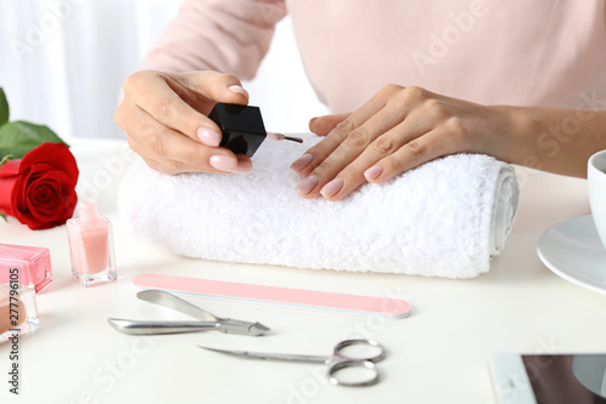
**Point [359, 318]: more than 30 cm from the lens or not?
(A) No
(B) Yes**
B

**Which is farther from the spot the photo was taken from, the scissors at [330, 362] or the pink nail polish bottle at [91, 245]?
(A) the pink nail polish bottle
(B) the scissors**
A

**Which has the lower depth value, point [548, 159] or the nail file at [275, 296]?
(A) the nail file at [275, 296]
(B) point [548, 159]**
A

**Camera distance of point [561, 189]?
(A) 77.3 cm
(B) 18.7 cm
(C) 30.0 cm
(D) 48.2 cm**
A

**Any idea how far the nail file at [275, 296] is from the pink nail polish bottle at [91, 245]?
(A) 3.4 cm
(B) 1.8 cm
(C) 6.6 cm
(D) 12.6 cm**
D

